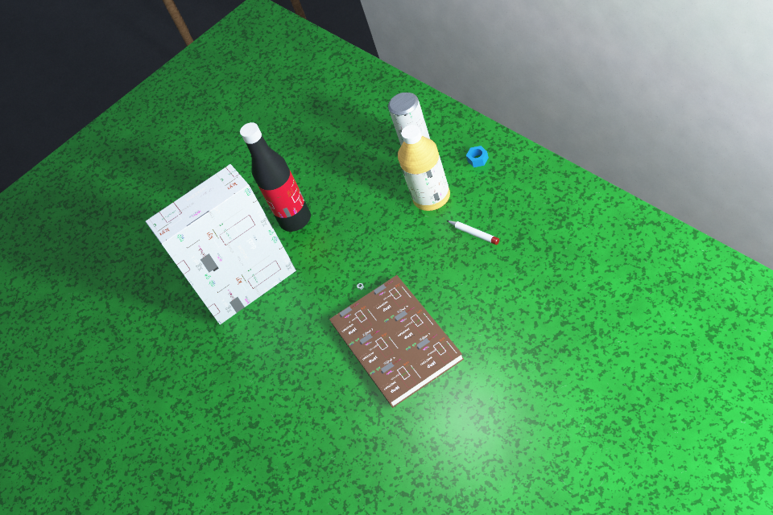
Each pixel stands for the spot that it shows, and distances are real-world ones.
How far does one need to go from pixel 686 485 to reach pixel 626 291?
0.315 meters

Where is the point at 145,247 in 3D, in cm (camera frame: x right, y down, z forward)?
(-44.3, -1.9, 172.7)

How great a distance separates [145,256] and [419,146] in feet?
1.841

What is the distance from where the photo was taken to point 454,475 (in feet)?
4.326

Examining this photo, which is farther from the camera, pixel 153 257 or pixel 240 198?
pixel 153 257

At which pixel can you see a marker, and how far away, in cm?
(475, 232), 154.8 cm

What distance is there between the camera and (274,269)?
1572 mm

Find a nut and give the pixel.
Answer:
[475,153]

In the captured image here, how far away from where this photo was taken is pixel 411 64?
2402mm

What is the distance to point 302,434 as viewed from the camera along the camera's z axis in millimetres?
1417

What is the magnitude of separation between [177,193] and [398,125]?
46.9 centimetres

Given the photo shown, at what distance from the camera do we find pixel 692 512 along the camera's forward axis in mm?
1209

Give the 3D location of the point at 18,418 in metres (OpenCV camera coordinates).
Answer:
(-0.613, 0.268, 1.566)

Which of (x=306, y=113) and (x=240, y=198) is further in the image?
(x=306, y=113)

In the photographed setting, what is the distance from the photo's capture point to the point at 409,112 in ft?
5.181

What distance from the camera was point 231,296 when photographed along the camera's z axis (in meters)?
1.553

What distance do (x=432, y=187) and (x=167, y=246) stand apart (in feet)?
1.471

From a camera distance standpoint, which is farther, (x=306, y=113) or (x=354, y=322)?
(x=306, y=113)

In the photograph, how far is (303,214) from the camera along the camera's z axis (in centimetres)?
164.7
